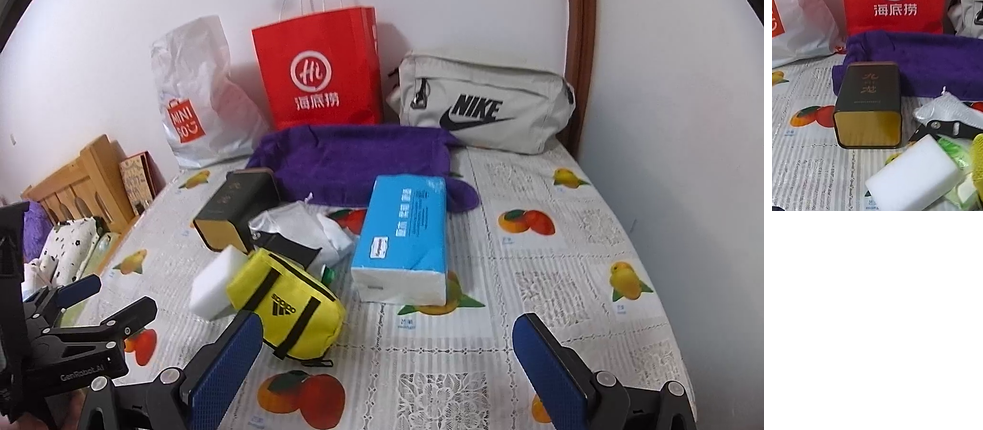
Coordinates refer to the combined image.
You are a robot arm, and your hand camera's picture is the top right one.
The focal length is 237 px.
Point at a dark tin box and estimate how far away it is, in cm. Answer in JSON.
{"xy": [869, 105], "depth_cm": 26.7}
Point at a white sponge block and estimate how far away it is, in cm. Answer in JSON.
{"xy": [915, 182], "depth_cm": 20.8}
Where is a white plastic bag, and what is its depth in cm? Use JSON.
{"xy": [954, 115], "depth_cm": 27.4}
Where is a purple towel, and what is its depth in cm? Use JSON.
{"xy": [931, 62], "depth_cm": 46.0}
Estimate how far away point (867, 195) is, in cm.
25.3
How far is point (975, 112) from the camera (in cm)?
30.6
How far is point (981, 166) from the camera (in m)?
0.19
